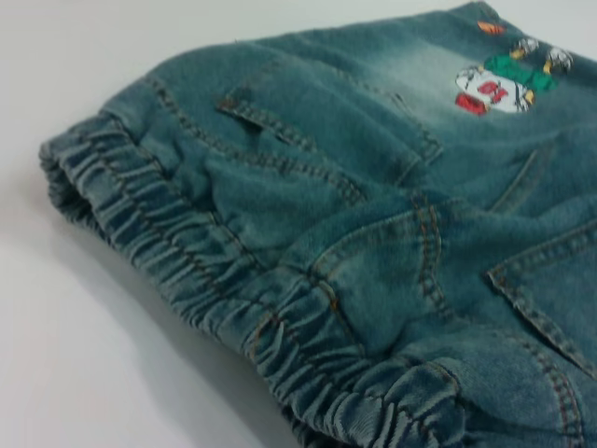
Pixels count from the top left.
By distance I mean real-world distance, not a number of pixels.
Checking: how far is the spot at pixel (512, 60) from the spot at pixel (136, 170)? approximately 373mm
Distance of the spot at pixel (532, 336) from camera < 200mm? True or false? false
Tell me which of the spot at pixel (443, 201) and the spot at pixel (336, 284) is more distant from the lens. the spot at pixel (443, 201)
